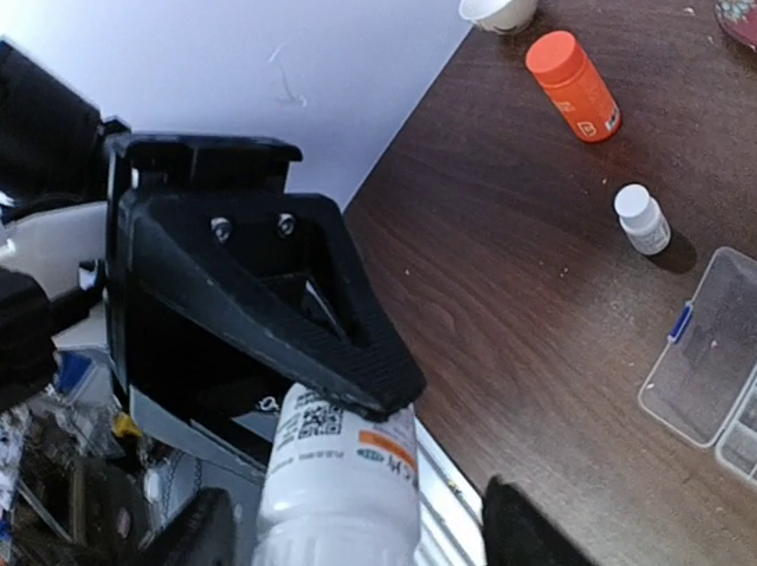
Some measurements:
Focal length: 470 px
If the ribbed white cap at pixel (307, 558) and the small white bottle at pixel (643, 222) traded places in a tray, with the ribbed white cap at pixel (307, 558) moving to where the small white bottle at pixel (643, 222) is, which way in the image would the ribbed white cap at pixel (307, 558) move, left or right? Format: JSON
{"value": "right"}
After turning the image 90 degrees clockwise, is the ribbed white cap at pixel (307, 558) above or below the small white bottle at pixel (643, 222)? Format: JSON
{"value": "above"}
